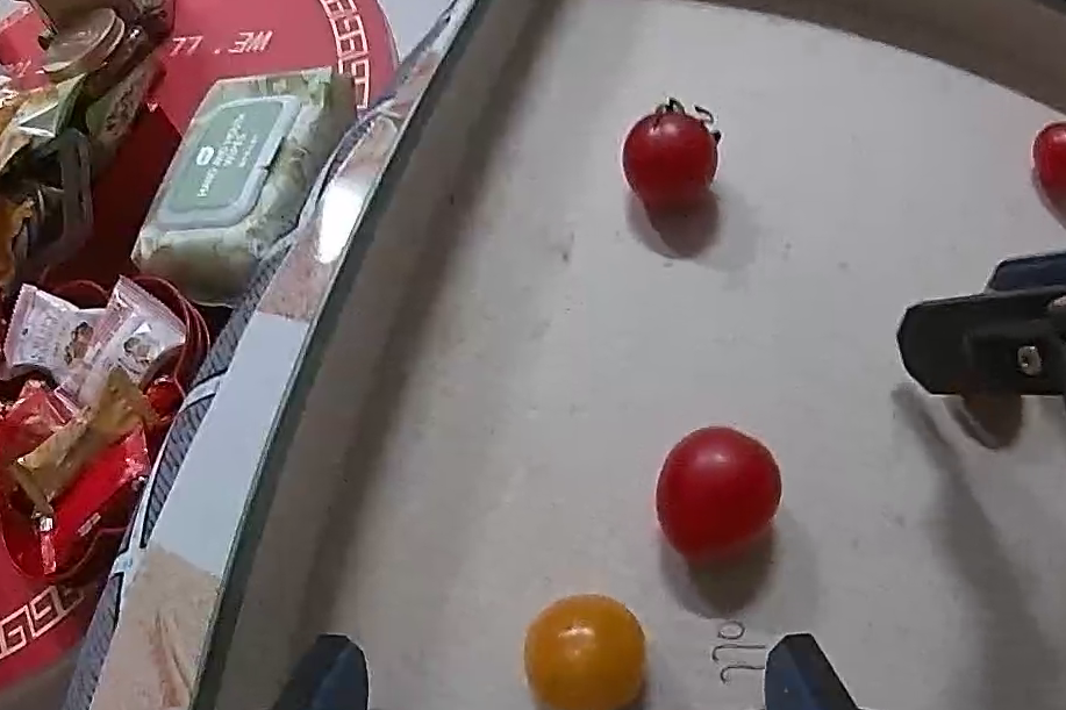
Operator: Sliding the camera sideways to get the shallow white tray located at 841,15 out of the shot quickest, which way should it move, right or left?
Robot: left
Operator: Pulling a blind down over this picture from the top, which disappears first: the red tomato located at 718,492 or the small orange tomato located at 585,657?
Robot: the red tomato
